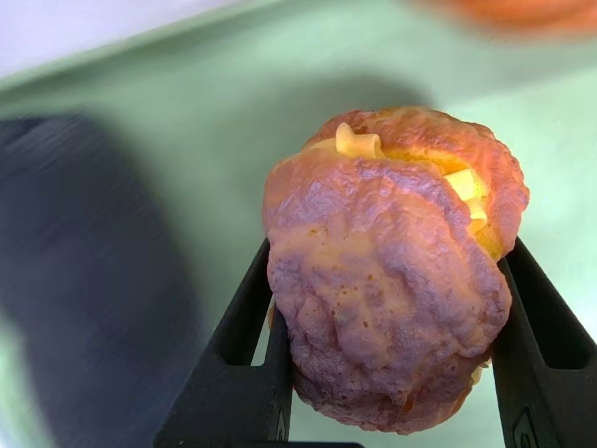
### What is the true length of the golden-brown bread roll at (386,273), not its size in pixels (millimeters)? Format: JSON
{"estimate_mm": 77}

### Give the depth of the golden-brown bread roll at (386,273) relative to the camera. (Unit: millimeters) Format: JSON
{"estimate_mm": 88}

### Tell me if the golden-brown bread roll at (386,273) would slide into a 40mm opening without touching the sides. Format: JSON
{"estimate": false}

